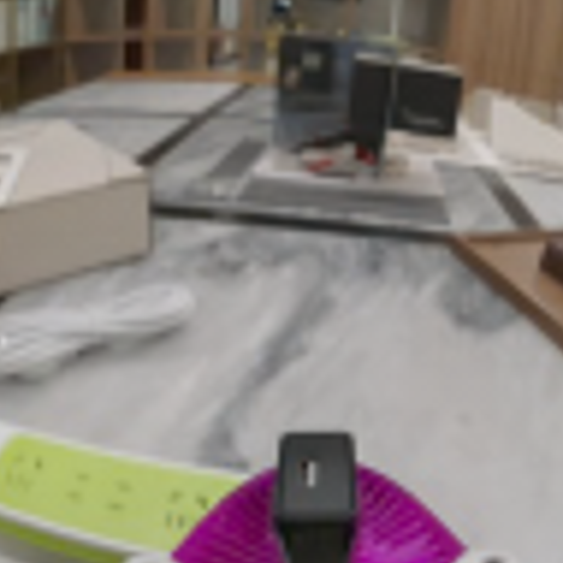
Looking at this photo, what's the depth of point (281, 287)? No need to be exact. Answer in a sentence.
It's about 495 millimeters away.
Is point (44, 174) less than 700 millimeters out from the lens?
Yes
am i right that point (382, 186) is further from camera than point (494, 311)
Yes
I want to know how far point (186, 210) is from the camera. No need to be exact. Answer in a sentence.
It's roughly 649 millimeters from the lens.
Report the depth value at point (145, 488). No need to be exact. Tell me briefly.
Somewhere near 247 millimeters.
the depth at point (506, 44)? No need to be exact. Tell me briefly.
Roughly 2435 millimeters.
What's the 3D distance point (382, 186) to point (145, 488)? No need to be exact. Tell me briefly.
Just about 608 millimeters.
